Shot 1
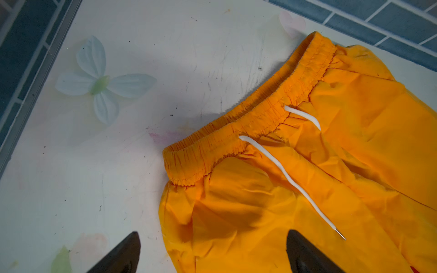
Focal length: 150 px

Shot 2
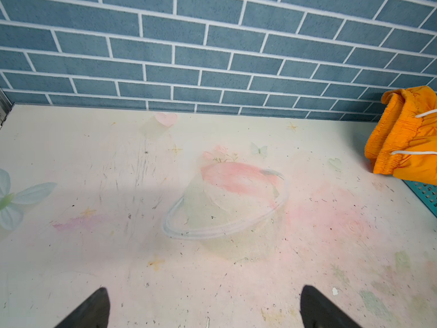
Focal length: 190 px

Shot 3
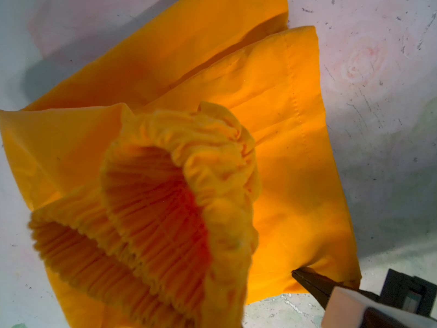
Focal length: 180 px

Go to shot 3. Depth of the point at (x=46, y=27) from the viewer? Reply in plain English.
The depth of the point at (x=46, y=27) is 17.1 centimeters.
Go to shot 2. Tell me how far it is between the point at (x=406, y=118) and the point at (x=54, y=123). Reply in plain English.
Going straight from the point at (x=406, y=118) to the point at (x=54, y=123) covers 73.9 centimeters.
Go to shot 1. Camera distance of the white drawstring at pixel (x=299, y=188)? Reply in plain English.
The depth at the white drawstring at pixel (x=299, y=188) is 20.4 centimeters.
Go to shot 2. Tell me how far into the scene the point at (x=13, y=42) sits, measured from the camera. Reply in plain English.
The depth at the point at (x=13, y=42) is 34.2 centimeters.
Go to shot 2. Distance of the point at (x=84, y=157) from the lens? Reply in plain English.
Looking through the camera, the point at (x=84, y=157) is about 35.7 centimeters away.
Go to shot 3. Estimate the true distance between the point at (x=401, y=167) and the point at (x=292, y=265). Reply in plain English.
distance from the point at (x=401, y=167) to the point at (x=292, y=265) is roughly 15.4 centimeters
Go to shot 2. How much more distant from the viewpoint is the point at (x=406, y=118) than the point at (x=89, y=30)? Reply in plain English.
Behind the point at (x=89, y=30), at a greater camera distance, sits the point at (x=406, y=118), by 10.4 centimeters.
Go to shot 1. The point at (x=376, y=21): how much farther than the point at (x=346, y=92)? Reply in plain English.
How much farther the point at (x=376, y=21) is than the point at (x=346, y=92) from the camera: 3.7 centimeters.
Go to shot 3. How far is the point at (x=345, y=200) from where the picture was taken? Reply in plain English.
The depth at the point at (x=345, y=200) is 21.9 centimeters.
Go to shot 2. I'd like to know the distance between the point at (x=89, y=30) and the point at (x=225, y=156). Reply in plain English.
The straight-line distance between the point at (x=89, y=30) and the point at (x=225, y=156) is 33.5 centimeters.
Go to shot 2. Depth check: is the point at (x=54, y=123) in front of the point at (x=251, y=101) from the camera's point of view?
yes
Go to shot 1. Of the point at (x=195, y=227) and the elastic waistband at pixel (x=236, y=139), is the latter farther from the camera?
yes
